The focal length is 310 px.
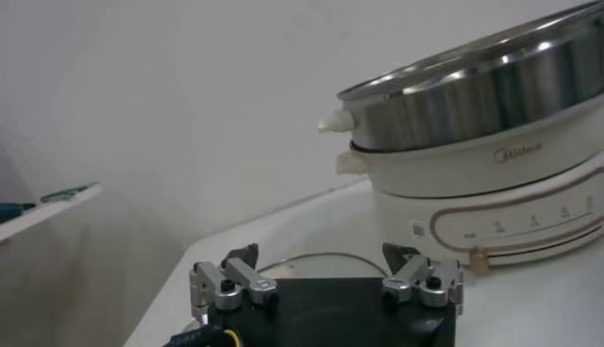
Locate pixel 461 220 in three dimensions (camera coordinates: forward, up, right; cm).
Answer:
(30.9, -4.4, 15.7)

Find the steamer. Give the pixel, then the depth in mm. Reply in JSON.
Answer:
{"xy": [473, 104], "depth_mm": 267}

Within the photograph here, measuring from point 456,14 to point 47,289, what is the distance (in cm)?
116.6

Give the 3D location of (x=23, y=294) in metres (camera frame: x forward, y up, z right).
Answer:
(0.778, -0.299, -0.714)

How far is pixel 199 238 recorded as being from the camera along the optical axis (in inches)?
29.93

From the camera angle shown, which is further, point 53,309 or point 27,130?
point 53,309

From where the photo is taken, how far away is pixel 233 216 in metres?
0.747

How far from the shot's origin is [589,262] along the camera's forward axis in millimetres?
289

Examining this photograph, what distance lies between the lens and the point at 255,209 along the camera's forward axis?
0.745 meters

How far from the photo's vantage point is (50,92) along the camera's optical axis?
2.206 feet

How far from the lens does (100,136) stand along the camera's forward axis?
0.697 metres

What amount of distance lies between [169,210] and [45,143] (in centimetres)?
31.0

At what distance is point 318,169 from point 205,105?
0.292 meters

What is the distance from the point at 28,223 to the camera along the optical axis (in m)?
0.460

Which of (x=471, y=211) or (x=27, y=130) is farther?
(x=27, y=130)

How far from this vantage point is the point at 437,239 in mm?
333

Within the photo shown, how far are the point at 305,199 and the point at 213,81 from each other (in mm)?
336

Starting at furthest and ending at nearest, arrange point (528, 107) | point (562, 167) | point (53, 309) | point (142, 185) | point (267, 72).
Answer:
point (53, 309) > point (142, 185) > point (267, 72) > point (562, 167) > point (528, 107)
